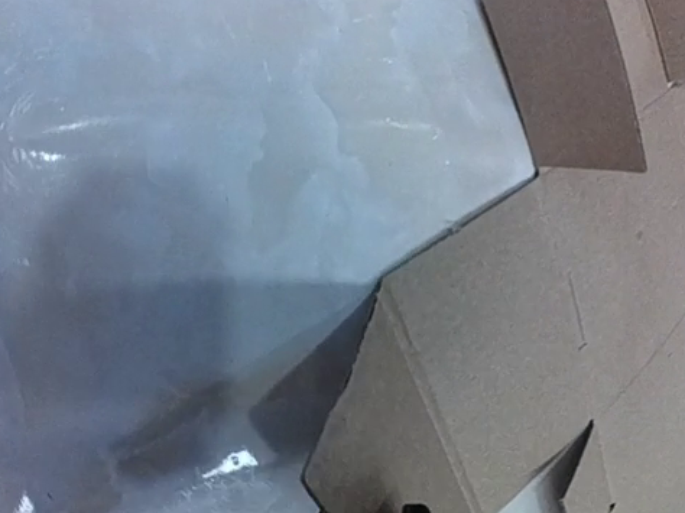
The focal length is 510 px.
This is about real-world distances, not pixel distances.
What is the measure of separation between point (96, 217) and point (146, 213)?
0.42 inches

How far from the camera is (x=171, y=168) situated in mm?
100

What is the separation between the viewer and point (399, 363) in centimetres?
12.7

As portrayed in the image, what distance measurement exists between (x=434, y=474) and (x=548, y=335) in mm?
61

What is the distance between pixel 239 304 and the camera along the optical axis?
110 millimetres

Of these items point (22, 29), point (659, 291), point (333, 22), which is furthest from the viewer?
point (659, 291)

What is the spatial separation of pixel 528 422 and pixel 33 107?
6.49 inches

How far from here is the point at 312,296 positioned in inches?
4.63

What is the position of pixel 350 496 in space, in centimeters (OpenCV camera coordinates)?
(0.1, 4.5, 8.8)

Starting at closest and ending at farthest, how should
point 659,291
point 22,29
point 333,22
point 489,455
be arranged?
point 22,29 → point 333,22 → point 489,455 → point 659,291

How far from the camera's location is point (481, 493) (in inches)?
5.89

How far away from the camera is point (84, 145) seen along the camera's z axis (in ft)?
0.30

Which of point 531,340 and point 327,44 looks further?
point 531,340

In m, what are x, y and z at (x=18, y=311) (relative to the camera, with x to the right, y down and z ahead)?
(-0.065, 0.010, 0.088)

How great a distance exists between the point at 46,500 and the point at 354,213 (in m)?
0.10

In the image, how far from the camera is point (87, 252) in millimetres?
94

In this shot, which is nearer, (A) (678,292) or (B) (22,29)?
(B) (22,29)

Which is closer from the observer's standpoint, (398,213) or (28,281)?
(28,281)

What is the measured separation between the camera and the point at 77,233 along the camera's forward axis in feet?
0.30

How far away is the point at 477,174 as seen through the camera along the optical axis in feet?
0.45

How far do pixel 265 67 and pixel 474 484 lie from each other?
13.4cm

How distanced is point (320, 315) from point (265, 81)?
0.180ft

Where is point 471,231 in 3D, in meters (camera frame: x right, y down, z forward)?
(0.035, -0.007, 0.137)
